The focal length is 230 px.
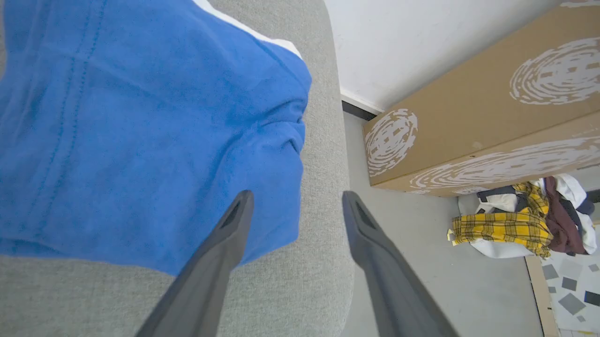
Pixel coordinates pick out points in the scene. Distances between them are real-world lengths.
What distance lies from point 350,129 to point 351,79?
18.3 centimetres

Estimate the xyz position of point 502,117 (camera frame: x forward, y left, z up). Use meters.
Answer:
(0.495, -0.448, 0.111)

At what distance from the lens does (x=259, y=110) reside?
0.501 feet

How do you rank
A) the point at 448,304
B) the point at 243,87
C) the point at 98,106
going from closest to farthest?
the point at 98,106 → the point at 243,87 → the point at 448,304

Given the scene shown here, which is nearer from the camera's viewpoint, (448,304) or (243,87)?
(243,87)

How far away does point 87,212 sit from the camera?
0.094m

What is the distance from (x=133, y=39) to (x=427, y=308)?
6.35 inches

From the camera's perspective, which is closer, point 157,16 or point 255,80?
point 157,16

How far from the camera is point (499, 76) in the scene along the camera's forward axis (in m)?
0.512

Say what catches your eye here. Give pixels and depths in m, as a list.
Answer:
- cardboard box (468, 117): 0.557 m

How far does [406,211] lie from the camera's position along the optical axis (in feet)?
2.868

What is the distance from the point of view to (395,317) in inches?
2.28

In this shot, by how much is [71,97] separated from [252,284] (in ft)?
0.476

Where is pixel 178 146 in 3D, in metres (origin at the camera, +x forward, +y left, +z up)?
(0.124, 0.065, 0.011)

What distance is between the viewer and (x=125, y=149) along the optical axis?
107 millimetres

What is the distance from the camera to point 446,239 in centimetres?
94.5

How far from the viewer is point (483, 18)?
53.4 centimetres

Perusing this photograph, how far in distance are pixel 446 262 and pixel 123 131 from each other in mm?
1107
